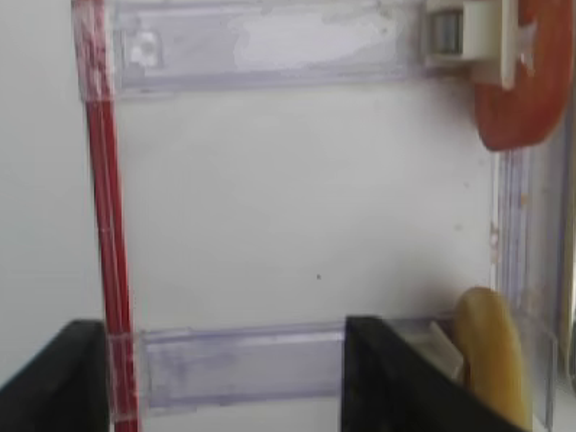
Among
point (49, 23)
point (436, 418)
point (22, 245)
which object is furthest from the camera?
point (22, 245)

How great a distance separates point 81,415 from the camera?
0.10 metres

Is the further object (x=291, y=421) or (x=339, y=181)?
(x=291, y=421)

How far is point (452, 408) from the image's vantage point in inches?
3.50

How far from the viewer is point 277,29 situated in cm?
27.8

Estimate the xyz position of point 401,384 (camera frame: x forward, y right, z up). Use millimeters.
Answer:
(94, 15, -22)

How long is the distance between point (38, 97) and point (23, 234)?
5.7 cm

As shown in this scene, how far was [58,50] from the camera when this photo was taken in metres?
0.27

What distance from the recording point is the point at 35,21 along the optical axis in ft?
0.88

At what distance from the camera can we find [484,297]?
0.26 metres

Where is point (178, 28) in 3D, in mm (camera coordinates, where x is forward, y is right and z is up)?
(274, -43, 73)

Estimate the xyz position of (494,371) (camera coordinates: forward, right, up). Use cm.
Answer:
(23.9, 6.6, -5.0)

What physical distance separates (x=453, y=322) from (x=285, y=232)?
0.253 feet

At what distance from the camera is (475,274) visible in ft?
1.03

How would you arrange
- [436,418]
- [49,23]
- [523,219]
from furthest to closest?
[523,219]
[49,23]
[436,418]

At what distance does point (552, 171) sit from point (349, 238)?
8.6 cm

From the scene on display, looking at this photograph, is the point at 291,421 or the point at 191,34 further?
the point at 291,421

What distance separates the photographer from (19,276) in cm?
29.2

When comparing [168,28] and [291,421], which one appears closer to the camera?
[168,28]

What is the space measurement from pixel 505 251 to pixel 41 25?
0.21 m

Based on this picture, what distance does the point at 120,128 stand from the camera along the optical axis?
281 millimetres

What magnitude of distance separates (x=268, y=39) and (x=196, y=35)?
1.12 inches

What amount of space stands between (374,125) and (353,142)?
1.1cm
